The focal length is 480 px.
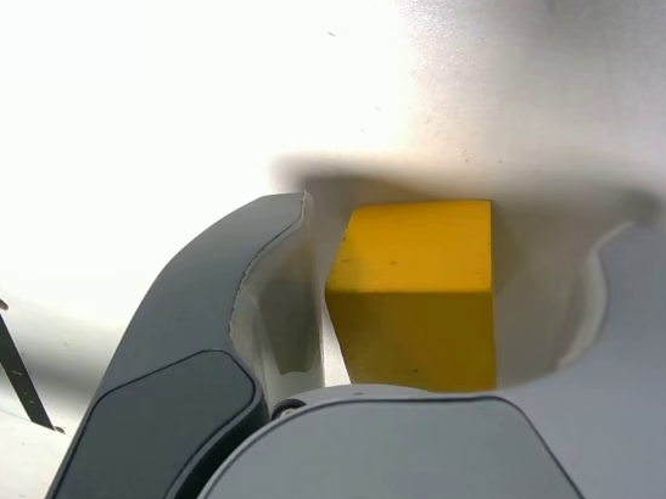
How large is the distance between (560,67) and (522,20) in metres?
0.014

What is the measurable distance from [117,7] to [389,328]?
116 mm

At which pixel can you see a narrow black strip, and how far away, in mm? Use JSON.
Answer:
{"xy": [4, 351], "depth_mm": 280}

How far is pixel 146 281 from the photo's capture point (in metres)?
0.201

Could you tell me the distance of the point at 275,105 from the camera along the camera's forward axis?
13.6cm

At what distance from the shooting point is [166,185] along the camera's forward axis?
165mm

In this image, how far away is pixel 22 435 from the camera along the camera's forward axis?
1.181ft

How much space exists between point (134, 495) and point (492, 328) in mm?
84

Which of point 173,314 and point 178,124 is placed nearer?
point 173,314

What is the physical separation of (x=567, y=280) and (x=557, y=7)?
0.258 feet

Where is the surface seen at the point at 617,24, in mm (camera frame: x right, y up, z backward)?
(62, 49, -105)

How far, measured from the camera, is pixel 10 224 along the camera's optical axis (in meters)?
0.201

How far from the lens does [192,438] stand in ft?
0.206

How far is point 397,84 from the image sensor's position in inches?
4.87

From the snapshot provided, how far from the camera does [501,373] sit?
0.180 metres

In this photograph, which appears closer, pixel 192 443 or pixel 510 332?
pixel 192 443

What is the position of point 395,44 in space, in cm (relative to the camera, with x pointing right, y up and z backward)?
(1.5, 5.1, -11.8)

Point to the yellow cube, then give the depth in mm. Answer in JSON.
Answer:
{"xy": [414, 290], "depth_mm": 112}
